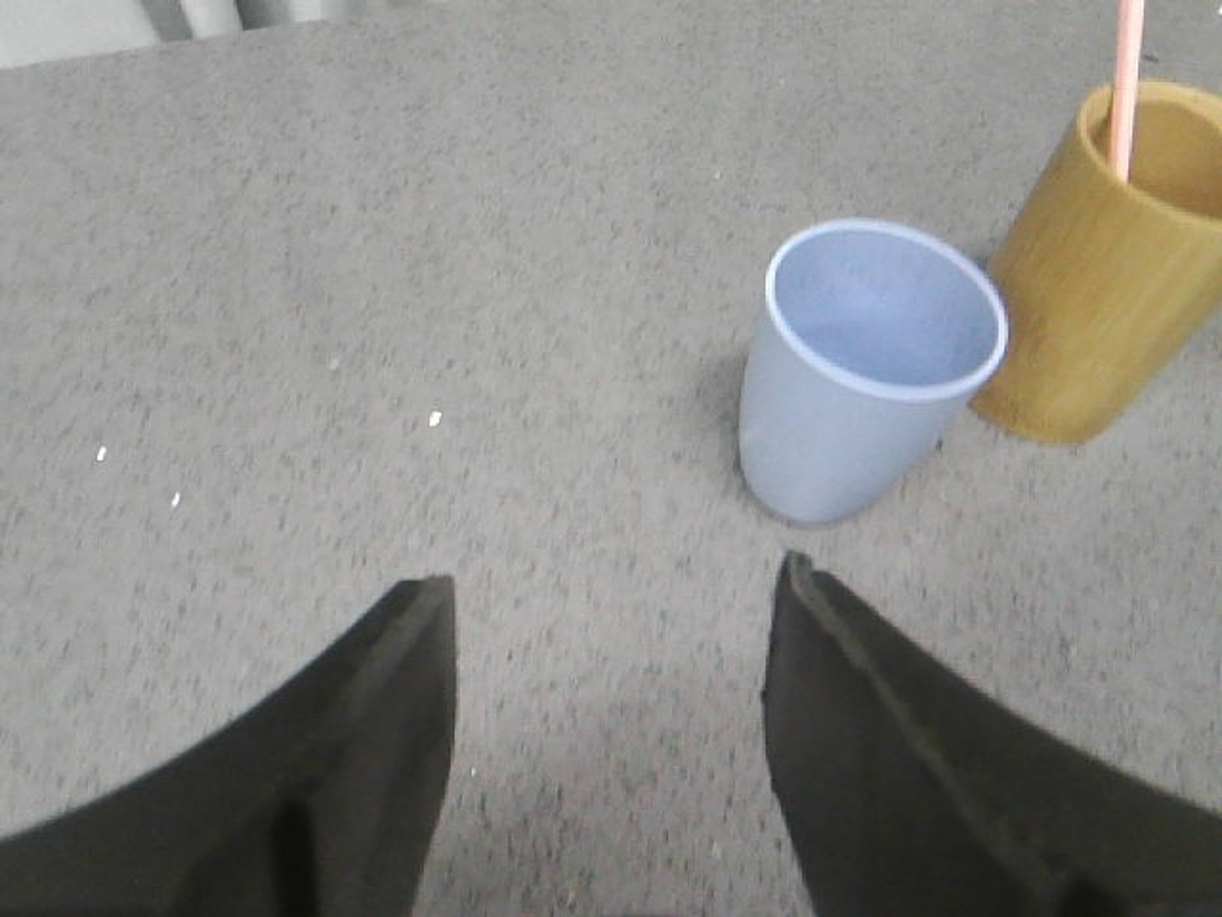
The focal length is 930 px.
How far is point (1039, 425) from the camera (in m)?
0.40
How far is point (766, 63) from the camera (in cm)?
56.4
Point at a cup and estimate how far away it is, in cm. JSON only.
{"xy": [881, 333], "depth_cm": 35.5}
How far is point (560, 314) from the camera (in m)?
0.43
